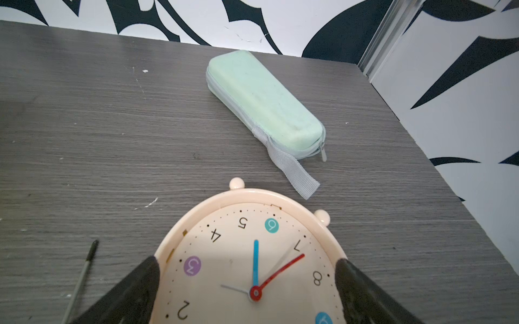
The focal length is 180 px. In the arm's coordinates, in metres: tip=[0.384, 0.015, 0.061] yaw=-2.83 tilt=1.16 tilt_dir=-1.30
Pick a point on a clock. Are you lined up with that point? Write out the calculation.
Clock: at (249, 261)
Spot straight below the gripper: (244, 276)
Gap right in the picture ≈ 0.004 m
Gap up in the picture ≈ 0.008 m
Picture right, in the arm's axes = (cos(yaw), sin(yaw)) = (cos(-2.83), sin(-2.83)) = (-0.952, -0.307)
Picture up, in the arm's axes = (-sin(yaw), cos(yaw)) = (0.307, -0.952)
Move = gap right × picture right + gap up × picture up = 0.004 × (-0.952, -0.307) + 0.008 × (0.307, -0.952) = (-0.001, -0.009) m
Target = tip + move = (0.384, 0.015) + (-0.001, -0.009) = (0.383, 0.006) m
Length of the move = √((-0.001)² + (-0.009)²) = 0.009 m
Lined up (within 0.02 m)? 0.009 < 0.02, so yes
